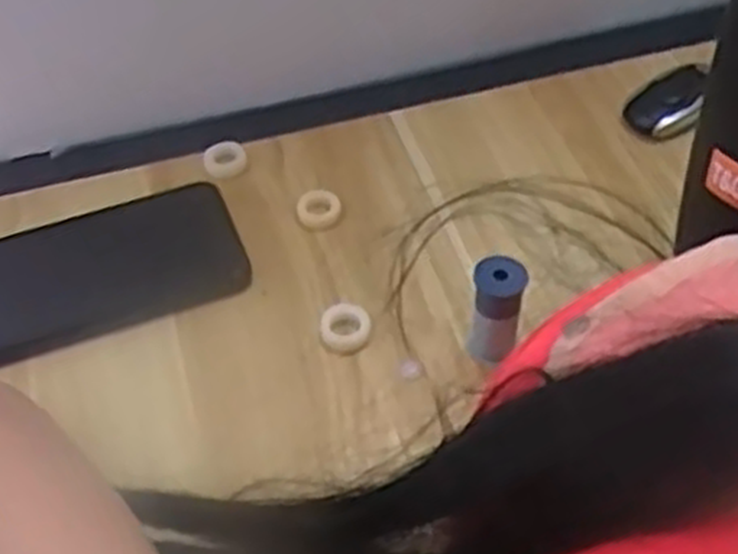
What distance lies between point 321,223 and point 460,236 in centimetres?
7.0

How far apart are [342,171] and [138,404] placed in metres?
0.173

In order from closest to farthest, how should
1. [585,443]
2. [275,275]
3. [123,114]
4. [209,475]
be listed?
1. [585,443]
2. [209,475]
3. [275,275]
4. [123,114]

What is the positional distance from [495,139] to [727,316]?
24.8 cm

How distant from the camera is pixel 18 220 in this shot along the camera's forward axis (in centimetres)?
52.0

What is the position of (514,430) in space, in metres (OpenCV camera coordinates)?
(0.045, 0.048, 0.303)

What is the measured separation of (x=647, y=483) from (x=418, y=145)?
285 mm

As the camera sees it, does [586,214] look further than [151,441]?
Yes

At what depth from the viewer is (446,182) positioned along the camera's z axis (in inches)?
19.84

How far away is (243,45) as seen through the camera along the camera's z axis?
0.464 metres

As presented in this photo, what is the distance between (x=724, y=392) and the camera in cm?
27.3

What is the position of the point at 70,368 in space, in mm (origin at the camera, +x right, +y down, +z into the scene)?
(-140, 43, 441)

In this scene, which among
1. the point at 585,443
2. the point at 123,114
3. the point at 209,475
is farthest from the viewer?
the point at 123,114

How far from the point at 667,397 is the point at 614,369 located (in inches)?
0.73

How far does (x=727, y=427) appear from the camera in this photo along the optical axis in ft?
0.882

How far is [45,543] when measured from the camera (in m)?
0.324

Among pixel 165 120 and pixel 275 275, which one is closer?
pixel 275 275

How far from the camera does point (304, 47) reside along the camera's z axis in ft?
1.621

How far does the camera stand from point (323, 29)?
48.6 centimetres

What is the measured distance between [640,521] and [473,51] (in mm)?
345

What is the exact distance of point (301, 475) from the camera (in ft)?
1.298

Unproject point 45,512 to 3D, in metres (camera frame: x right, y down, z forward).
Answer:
(-0.113, 0.082, 0.329)
